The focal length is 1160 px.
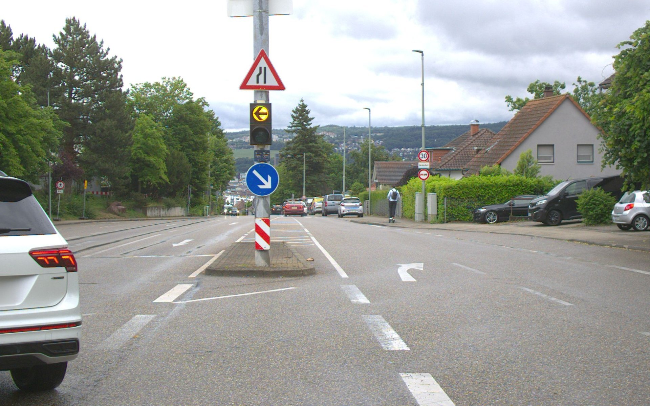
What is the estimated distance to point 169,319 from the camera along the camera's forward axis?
13237mm

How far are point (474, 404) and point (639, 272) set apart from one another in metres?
14.2

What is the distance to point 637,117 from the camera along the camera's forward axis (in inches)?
1308

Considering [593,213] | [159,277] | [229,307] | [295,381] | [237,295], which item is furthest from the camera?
[593,213]

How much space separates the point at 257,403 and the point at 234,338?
3612 mm

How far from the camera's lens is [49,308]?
743 cm

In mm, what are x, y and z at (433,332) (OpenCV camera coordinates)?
(1155, 1391, 12143)

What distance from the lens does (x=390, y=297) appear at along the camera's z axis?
16358 mm

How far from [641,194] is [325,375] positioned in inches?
1324

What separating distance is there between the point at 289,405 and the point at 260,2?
13.7m

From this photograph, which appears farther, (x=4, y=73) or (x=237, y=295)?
(x=4, y=73)

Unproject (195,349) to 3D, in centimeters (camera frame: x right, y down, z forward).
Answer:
(-117, 138, 1066)

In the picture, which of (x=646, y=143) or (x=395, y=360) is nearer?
(x=395, y=360)

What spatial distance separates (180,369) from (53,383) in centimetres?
190

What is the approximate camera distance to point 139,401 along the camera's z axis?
8.15 meters

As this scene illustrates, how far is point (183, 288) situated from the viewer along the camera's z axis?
17.3 m

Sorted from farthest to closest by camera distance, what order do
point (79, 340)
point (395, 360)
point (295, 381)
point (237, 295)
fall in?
1. point (237, 295)
2. point (395, 360)
3. point (295, 381)
4. point (79, 340)

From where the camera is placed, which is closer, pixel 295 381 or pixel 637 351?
pixel 295 381

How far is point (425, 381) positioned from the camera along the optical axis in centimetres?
904

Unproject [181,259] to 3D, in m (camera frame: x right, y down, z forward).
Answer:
(-3.01, 1.28, 24.71)

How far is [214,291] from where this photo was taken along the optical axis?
16.7 metres

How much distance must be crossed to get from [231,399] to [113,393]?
2.91 feet

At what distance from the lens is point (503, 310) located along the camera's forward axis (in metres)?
14.5
